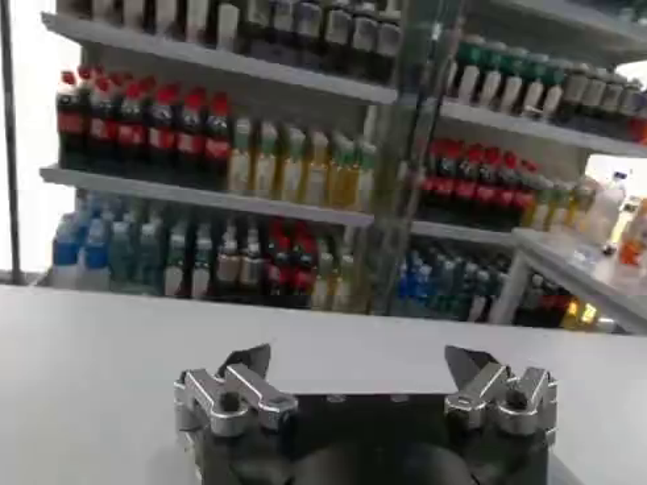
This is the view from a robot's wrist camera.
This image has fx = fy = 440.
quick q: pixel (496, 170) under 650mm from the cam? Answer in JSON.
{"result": false}
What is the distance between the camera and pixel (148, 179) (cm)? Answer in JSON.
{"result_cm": 114.8}
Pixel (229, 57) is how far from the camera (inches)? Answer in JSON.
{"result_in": 43.4}
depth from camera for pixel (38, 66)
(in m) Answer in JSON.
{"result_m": 1.431}
